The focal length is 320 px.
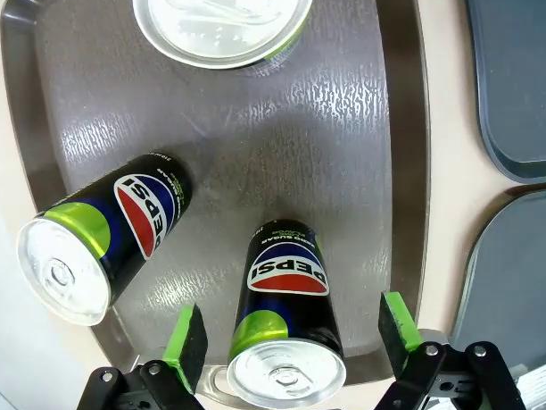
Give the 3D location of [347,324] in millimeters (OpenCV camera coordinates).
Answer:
(65, 105, 265)

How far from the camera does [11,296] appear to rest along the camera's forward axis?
29.7 centimetres

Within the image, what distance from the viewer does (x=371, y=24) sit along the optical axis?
176mm

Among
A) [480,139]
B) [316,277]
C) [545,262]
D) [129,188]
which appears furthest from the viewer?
[545,262]

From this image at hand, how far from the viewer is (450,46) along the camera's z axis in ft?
0.589

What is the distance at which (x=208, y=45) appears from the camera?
80mm

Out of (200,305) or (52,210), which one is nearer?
(52,210)

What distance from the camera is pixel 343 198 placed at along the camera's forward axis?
221 mm

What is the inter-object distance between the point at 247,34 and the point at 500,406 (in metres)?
0.131

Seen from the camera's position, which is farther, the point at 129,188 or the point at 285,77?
the point at 285,77

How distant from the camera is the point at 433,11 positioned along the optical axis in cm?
17.2

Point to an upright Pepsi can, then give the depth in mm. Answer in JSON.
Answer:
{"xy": [285, 302], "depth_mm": 151}

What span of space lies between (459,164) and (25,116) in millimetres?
331

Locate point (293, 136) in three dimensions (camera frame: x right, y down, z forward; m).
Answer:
(0.013, -0.045, 0.206)

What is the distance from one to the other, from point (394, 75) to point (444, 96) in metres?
0.042

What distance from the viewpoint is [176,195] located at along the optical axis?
0.606 feet

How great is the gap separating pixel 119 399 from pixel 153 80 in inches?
7.30

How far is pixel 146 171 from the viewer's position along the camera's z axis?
17.3cm
